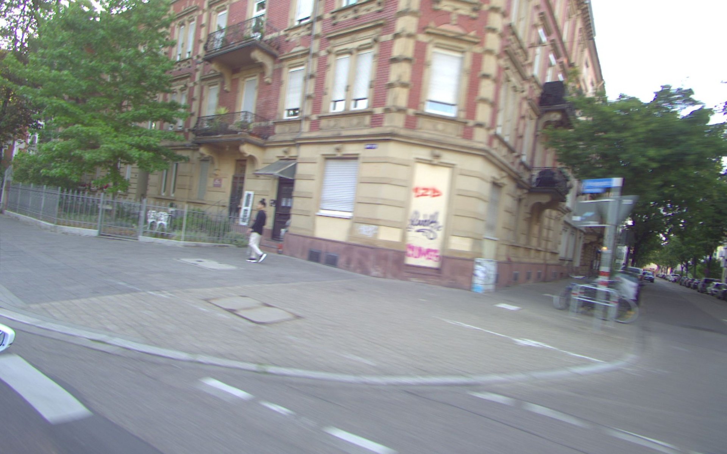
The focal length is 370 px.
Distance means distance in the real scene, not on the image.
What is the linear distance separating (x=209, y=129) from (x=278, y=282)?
35.4 ft

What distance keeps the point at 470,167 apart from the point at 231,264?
789 cm

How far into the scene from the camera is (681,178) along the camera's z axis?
20.8 meters

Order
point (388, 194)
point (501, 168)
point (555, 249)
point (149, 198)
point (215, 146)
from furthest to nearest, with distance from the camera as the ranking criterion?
point (555, 249), point (149, 198), point (215, 146), point (501, 168), point (388, 194)

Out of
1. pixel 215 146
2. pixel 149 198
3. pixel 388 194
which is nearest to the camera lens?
pixel 388 194

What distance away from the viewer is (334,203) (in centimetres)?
1307

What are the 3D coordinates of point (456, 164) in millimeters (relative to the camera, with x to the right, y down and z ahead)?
(2903, -2227, 11898)

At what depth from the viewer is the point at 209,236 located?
48.1 feet

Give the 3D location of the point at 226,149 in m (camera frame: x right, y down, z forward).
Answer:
(-5.92, -3.60, 15.91)

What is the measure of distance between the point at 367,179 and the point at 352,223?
1.45 meters

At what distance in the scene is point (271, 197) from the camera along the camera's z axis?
15.1 m

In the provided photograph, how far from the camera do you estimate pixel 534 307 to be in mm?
10935

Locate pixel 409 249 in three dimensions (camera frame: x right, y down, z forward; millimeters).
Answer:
(1432, 376, 11964)

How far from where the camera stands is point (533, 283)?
19506 mm

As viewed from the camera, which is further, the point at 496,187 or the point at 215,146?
the point at 215,146

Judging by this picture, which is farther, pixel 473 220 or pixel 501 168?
pixel 501 168

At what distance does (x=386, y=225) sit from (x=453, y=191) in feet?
7.87

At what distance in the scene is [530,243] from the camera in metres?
19.0

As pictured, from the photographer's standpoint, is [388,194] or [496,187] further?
[496,187]

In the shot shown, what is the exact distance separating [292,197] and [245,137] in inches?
120

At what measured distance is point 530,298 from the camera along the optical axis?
13227 mm

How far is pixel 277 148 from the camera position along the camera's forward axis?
1492 cm

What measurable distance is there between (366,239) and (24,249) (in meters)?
8.96
